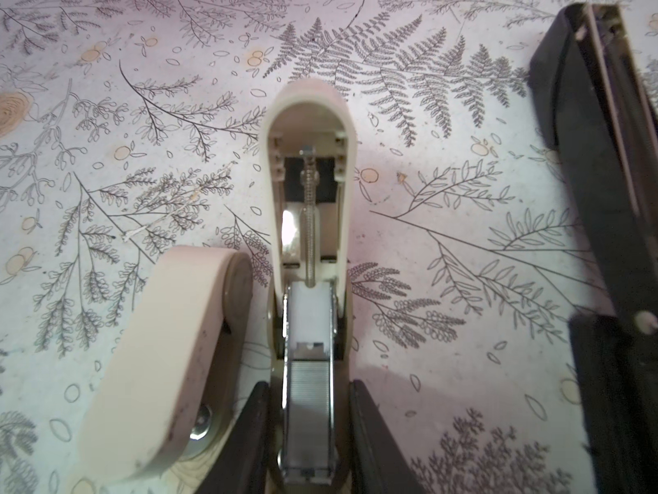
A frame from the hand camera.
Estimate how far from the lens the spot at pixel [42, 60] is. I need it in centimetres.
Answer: Around 17.5 centimetres.
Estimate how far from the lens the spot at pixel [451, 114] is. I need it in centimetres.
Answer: Around 15.0 centimetres.
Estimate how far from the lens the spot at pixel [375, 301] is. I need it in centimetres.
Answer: Around 11.4 centimetres.
